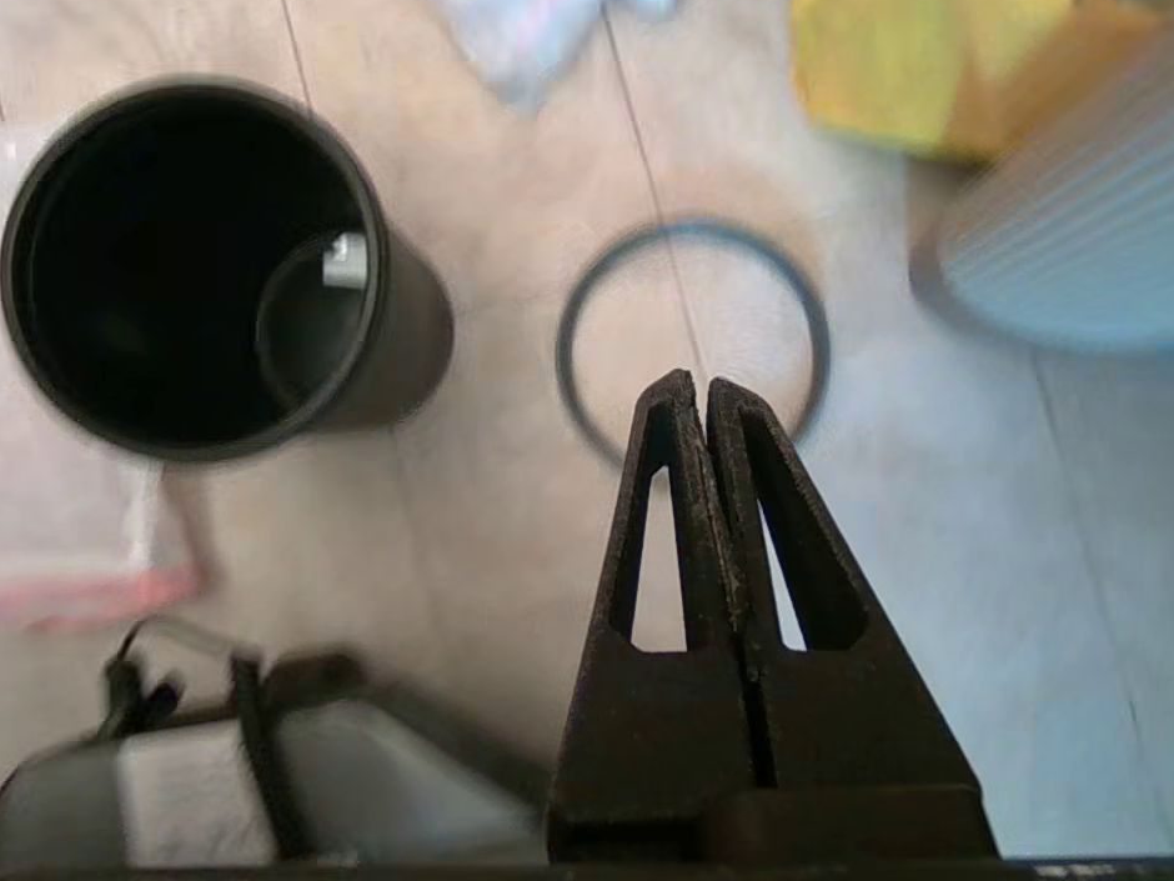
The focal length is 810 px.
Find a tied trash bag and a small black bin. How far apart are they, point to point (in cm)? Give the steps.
Tied trash bag: pixel (6, 522), depth ≈ 73.7 cm
Small black bin: pixel (229, 316), depth ≈ 73.6 cm
Offset in the image plane ≈ 28.0 cm
Depth offset = 73.7 - 73.6 = 0.1 cm
Straight-line distance = √(offset in the image plane² + depth offset²) = √(28.0² + 0.1²) = 28.0 cm
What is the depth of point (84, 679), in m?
0.78
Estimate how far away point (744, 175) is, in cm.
77.1
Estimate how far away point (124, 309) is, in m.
0.60
